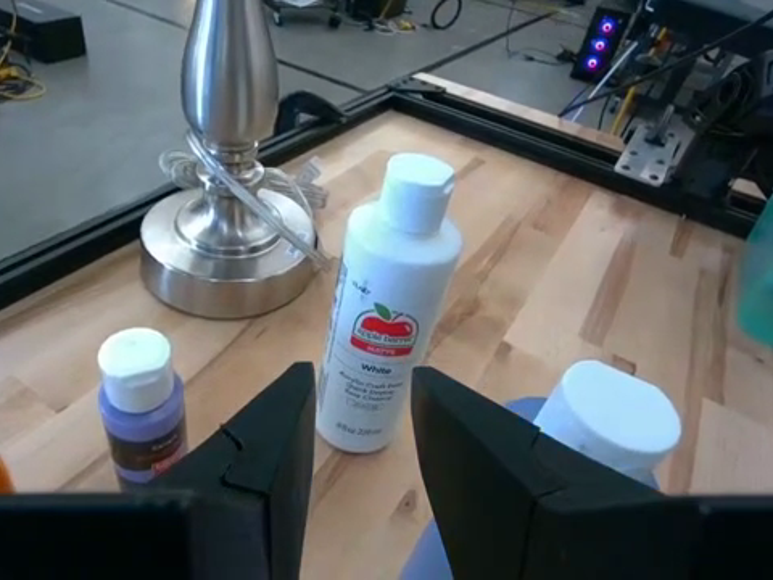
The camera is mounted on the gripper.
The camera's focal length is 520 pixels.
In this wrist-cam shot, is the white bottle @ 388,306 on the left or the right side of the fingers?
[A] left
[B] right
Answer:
B
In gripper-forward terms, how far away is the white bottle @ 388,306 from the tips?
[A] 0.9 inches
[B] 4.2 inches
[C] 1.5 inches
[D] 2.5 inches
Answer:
B
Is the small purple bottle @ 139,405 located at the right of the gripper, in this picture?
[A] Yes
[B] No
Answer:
B
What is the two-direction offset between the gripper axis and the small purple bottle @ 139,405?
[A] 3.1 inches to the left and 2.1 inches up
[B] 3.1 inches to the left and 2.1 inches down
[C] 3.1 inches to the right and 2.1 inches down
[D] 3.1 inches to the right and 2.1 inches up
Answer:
B
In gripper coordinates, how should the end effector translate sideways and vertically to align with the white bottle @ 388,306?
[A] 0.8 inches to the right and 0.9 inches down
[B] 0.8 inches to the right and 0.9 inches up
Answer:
A
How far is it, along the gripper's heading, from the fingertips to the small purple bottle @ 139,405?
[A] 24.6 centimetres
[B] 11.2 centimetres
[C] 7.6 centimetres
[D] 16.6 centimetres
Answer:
C
